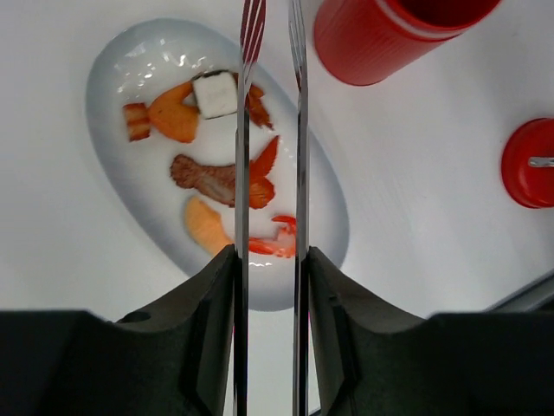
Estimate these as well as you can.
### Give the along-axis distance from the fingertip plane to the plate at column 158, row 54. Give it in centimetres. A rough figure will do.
~24 cm

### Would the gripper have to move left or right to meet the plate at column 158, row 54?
Left

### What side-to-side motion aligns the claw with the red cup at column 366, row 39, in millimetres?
Right 71 mm

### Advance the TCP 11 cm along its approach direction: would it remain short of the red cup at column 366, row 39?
Yes

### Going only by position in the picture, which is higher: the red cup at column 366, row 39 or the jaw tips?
The red cup at column 366, row 39

